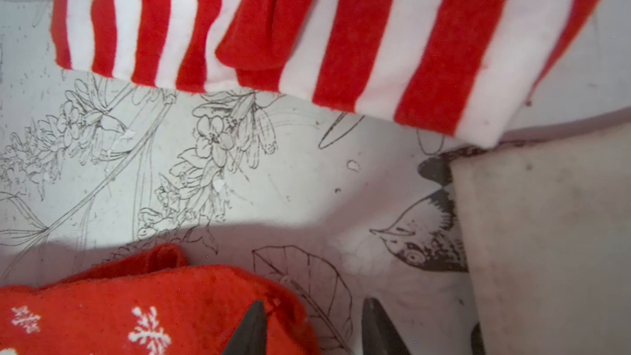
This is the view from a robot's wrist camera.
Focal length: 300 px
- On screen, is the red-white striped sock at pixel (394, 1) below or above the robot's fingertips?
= above
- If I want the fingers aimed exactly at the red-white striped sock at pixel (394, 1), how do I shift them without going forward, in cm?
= right 2.3; up 8.4
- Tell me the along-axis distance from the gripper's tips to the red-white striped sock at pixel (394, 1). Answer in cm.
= 3.3
